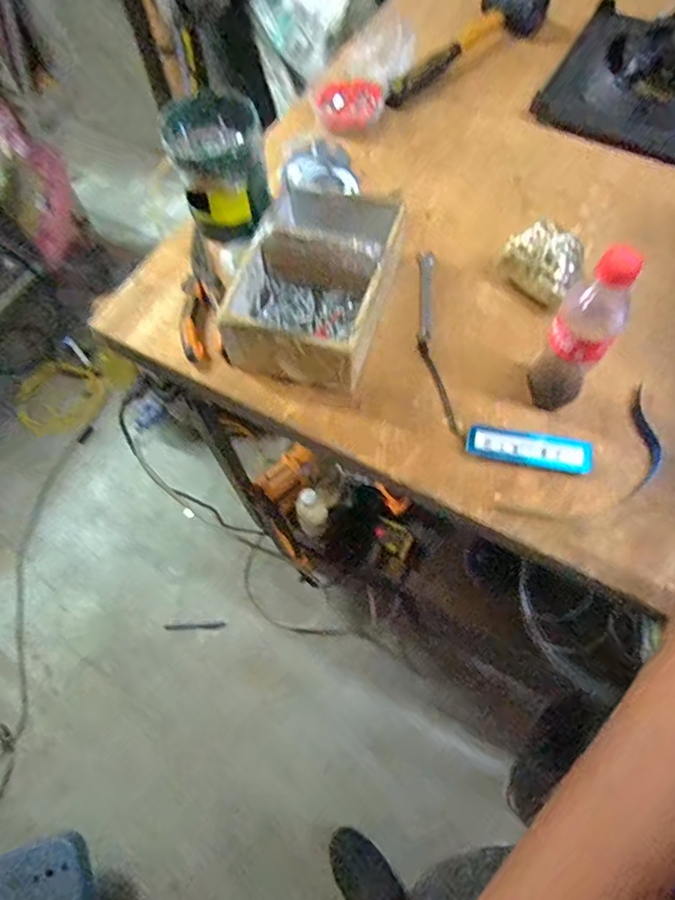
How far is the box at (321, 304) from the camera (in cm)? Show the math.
Endpoints: (339, 194), (276, 379)
True span ≈ 21.5 cm
Apparent span = √((339 − 276)² + (379 − 194)²) = 195 px
Focal length ≈ 550 px
Distance from the camera = focal length × true span ÷ apparent span = 550 × 21.5 ÷ 195 = 60.6 cm
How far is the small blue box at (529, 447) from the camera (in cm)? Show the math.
Endpoints: (465, 439), (593, 460)
True span ≈ 13.0 cm
Apparent span = √((593 − 465)² + (460 − 439)²) = 130 px
Distance from the camera = focal length × true span ÷ apparent span = 550 × 13.0 ÷ 130 = 55.0 cm
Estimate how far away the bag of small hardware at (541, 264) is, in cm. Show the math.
Endpoints: (509, 237), (575, 283)
True span ≈ 9.1 cm
Apparent span = √((575 − 509)² + (283 − 237)²) = 80 px
Distance from the camera = focal length × true span ÷ apparent span = 550 × 9.1 ÷ 80 = 62.6 cm
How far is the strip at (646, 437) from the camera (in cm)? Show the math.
Endpoints: (639, 384), (648, 483)
True span ≈ 10.1 cm
Apparent span = √((648 − 639)² + (483 − 384)²) = 99 px
Distance from the camera = focal length × true span ÷ apparent span = 550 × 10.1 ÷ 99 = 56.1 cm
